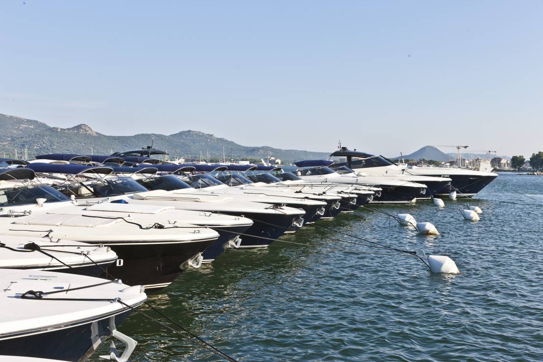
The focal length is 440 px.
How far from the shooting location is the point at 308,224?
22453mm

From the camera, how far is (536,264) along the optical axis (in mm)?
15203

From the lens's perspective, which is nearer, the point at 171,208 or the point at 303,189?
the point at 171,208

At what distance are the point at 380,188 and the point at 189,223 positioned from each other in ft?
78.4

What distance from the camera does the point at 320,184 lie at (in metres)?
28.7

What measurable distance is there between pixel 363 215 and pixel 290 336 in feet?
64.0

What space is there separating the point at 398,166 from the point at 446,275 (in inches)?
1087

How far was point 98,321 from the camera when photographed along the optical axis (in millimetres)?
5895

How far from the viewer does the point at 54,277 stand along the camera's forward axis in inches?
271

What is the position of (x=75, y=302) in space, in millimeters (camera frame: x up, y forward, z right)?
(-1623, 5914, -2620)

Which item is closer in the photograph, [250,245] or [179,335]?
[179,335]

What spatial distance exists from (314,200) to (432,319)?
11519 mm

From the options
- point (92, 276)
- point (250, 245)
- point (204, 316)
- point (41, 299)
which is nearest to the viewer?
point (41, 299)

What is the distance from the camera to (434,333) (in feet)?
30.0

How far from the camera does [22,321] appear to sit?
5.10 metres

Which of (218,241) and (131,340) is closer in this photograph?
(131,340)

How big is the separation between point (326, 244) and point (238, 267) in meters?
5.52

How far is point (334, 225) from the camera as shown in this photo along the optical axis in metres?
23.4

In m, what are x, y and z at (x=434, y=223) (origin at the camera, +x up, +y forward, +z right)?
(-2.40, 24.84, 9.13)

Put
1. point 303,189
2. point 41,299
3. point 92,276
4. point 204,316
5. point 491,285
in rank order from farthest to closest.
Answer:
point 303,189, point 491,285, point 204,316, point 92,276, point 41,299

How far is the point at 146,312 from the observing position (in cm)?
979

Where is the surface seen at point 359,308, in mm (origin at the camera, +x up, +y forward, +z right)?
(-3036, 10555, 2087)

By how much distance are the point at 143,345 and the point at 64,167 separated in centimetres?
1343
